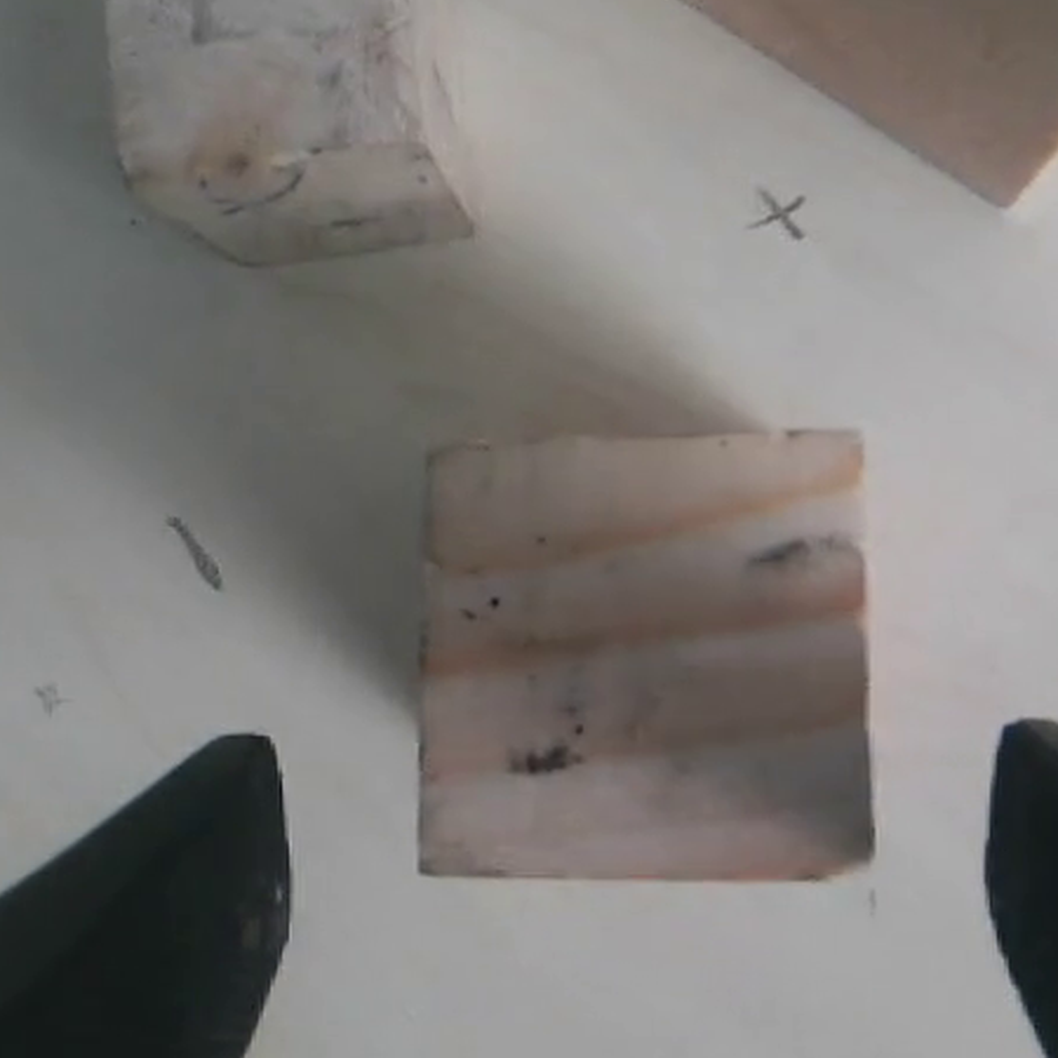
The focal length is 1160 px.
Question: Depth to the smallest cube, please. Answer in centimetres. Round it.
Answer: 13 centimeters

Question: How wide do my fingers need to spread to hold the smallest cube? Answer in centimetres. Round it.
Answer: 5 centimeters

